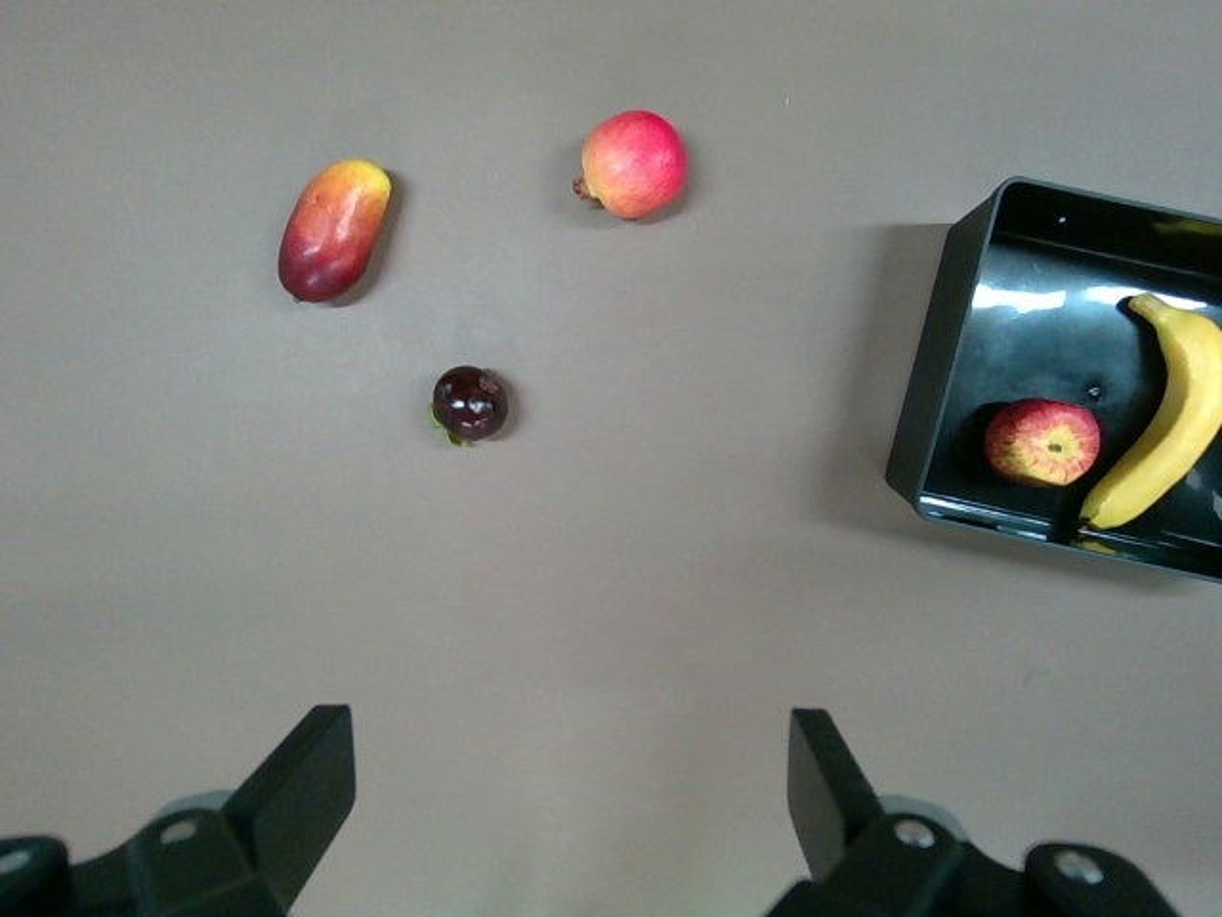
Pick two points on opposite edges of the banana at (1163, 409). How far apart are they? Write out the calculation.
Real size ≈ 16.1 cm
Edges: (1140, 514), (1186, 313)
Size in pixels = √((1186 − 1140)² + (514 − 313)²) = 206 px
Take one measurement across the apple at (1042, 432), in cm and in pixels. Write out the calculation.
Real size ≈ 6.5 cm
Edges: (1042, 400), (1042, 486)
Size in pixels = 486 − 400 = 86 px
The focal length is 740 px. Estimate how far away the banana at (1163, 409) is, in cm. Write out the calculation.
Distance from the camera = focal length × real size ÷ size in pixels = 740 × 16.1 ÷ 206 = 57.8 cm
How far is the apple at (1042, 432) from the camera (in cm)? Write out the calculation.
Distance from the camera = focal length × real size ÷ size in pixels = 740 × 6.5 ÷ 86 = 55.9 cm
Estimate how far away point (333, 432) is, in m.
0.640
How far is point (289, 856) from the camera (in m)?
0.122
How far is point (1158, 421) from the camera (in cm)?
59.3
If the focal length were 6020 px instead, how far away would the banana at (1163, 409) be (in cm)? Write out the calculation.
Distance from the camera = focal length × real size ÷ size in pixels = 6020 × 16.1 ÷ 206 = 470.5 cm
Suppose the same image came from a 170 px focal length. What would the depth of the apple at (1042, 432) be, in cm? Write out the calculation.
Distance from the camera = focal length × real size ÷ size in pixels = 170 × 6.5 ÷ 86 = 12.8 cm
